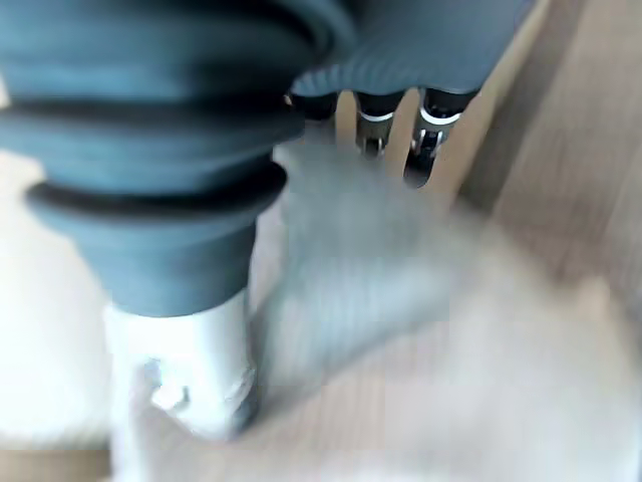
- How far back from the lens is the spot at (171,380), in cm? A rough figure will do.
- 6 cm
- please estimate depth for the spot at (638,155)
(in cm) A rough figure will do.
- 29 cm
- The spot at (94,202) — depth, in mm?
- 43 mm
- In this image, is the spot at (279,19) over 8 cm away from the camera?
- no
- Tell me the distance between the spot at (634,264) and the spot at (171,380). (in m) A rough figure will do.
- 0.37 m
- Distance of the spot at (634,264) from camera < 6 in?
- no
